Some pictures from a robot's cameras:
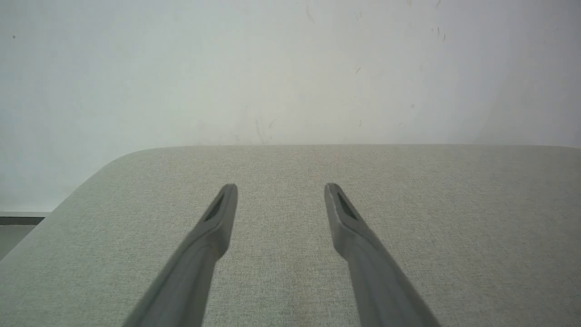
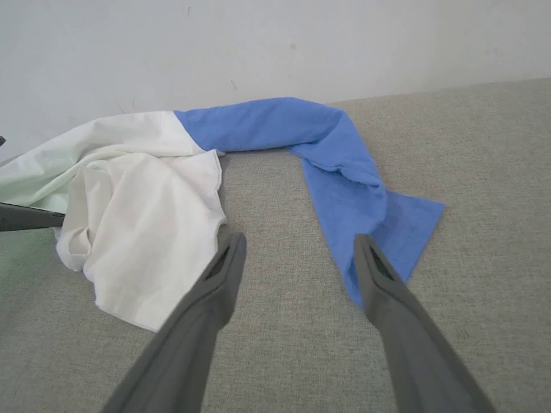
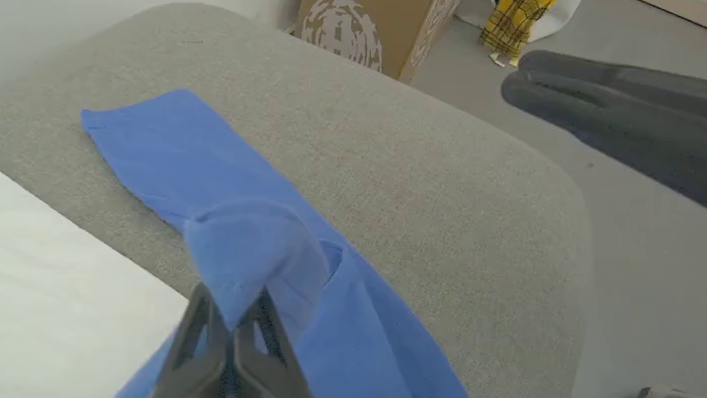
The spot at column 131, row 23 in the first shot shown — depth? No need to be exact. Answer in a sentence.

I'd say 44 centimetres.

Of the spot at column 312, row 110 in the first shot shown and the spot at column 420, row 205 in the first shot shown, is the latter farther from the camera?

No.

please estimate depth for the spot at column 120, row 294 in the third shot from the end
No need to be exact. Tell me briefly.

19 centimetres, roughly.

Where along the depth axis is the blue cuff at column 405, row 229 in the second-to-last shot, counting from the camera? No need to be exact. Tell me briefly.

Close to 20 centimetres.

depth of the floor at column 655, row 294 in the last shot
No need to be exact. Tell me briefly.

Depth: 104 centimetres.

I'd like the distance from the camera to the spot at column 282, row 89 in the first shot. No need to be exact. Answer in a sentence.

That's 53 centimetres.

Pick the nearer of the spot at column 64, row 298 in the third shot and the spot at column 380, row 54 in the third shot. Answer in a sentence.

I'd say the spot at column 64, row 298 in the third shot.

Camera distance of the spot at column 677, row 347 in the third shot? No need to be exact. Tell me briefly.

Roughly 96 centimetres.

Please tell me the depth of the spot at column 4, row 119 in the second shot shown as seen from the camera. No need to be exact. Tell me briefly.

71 centimetres.

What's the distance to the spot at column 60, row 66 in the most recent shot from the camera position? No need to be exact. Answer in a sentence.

The spot at column 60, row 66 in the most recent shot sits about 43 centimetres away.

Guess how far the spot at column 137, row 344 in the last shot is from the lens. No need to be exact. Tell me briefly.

25 centimetres.

